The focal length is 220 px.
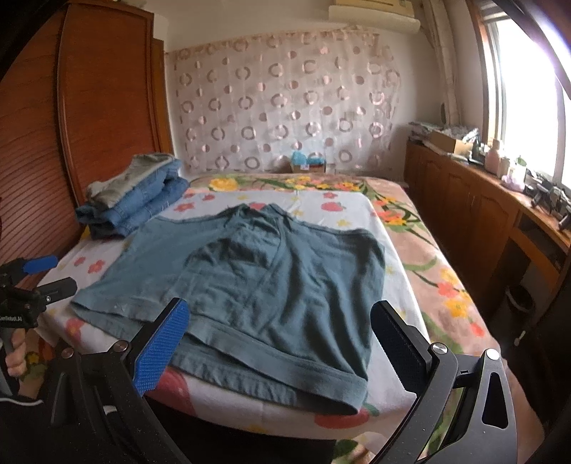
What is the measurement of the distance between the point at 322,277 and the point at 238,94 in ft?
6.96

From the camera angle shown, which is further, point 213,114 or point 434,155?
point 213,114

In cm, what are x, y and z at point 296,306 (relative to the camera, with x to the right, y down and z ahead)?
(1.7, 7.4, 22.4)

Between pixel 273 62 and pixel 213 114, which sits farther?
pixel 213 114

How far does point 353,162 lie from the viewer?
1.98m

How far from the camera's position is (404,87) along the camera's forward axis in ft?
4.90

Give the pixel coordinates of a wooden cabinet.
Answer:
[481,221]

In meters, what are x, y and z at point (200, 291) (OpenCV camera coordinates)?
(-0.096, 0.067, 0.249)

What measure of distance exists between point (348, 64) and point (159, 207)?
2030mm

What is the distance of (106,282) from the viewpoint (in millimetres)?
256

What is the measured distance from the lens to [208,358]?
0.18 metres

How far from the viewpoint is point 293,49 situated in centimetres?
148.0

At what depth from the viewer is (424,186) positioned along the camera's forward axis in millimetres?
1550

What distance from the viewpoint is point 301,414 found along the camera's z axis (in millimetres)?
132

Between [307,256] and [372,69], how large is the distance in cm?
211.7

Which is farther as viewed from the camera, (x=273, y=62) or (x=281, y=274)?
(x=273, y=62)

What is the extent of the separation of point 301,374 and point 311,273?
0.434 feet

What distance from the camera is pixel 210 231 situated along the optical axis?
0.37m
